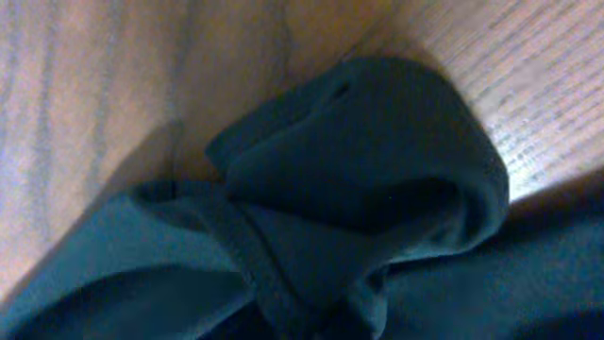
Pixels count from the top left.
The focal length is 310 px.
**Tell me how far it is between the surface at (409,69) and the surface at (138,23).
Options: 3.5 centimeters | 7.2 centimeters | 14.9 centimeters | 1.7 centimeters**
7.2 centimeters

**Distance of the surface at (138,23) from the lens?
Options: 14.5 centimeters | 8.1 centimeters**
8.1 centimeters

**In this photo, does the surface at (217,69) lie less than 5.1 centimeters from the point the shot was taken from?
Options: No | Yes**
No

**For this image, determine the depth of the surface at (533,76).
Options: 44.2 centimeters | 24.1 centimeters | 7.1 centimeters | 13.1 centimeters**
7.1 centimeters

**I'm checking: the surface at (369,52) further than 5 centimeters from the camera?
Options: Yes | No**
Yes

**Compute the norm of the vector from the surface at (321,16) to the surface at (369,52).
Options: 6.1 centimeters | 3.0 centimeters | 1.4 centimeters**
1.4 centimeters

